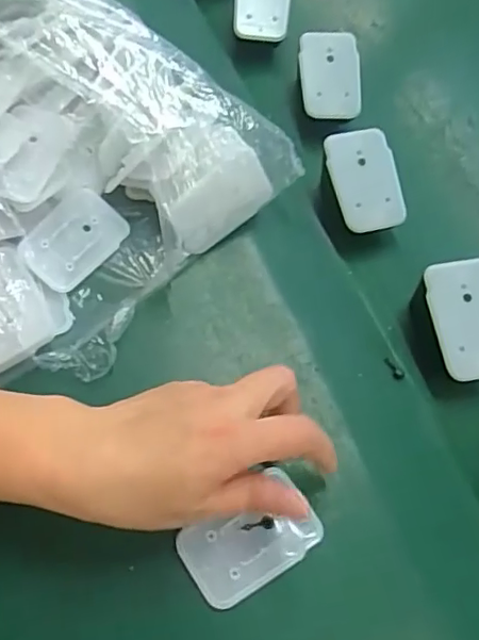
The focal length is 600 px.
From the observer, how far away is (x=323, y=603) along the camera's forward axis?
0.306 m

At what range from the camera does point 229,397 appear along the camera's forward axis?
0.941 feet

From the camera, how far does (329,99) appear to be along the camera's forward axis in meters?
0.431

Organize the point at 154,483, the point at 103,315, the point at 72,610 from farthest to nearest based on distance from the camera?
the point at 103,315
the point at 72,610
the point at 154,483

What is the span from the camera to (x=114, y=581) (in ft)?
0.977

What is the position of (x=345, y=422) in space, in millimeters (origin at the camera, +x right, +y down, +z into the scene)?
(60, 58, 350)

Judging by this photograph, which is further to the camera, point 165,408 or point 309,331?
point 309,331

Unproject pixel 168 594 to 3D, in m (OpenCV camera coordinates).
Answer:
(-0.036, 0.137, 0.300)

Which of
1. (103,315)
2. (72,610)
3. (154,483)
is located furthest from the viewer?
(103,315)

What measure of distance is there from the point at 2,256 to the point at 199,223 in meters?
0.120

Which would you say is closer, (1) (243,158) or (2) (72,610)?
(2) (72,610)

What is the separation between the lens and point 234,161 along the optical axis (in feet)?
1.202

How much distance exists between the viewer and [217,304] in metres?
0.372

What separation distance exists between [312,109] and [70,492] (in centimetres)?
30.8

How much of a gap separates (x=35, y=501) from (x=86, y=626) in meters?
0.075

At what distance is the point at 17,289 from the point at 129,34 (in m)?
0.173

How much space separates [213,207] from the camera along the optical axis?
0.372 metres

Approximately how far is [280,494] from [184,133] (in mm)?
214

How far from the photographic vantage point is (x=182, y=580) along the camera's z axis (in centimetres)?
30.3

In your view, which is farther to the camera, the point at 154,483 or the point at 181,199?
the point at 181,199

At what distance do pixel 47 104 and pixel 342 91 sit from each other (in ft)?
0.685

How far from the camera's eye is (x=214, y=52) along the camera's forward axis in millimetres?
505

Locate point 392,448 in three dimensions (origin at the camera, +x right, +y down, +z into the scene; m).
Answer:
(0.085, 0.072, 0.347)
